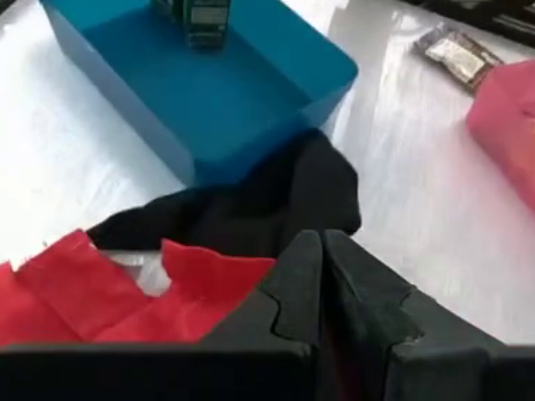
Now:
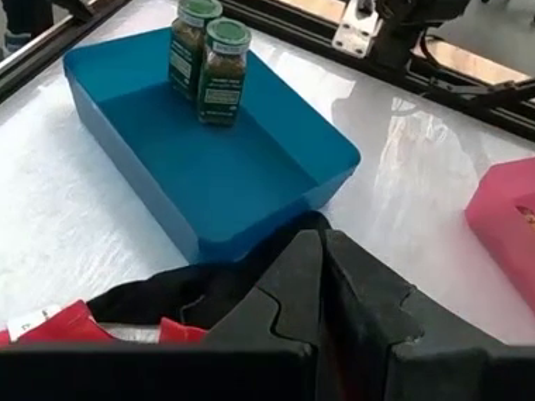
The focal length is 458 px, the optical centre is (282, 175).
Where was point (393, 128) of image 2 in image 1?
[392, 41]
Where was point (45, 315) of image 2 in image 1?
[45, 245]
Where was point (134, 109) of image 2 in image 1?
[118, 35]
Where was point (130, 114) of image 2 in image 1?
[113, 41]
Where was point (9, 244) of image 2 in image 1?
[2, 179]
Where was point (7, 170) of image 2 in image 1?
out of view
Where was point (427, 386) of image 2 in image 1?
on the gripper
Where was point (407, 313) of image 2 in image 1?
on the gripper
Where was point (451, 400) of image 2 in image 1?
on the gripper
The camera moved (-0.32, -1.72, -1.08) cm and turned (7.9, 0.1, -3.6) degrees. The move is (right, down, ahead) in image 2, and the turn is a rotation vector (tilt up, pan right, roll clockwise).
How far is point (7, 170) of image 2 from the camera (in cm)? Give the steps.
Match in image 1: out of view, so can't triangulate
Depth by eye ≈ 41.1 cm
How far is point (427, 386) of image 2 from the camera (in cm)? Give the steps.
Match in image 1: it moves with the camera, so can't triangulate
Depth by eye ≈ 4.9 cm
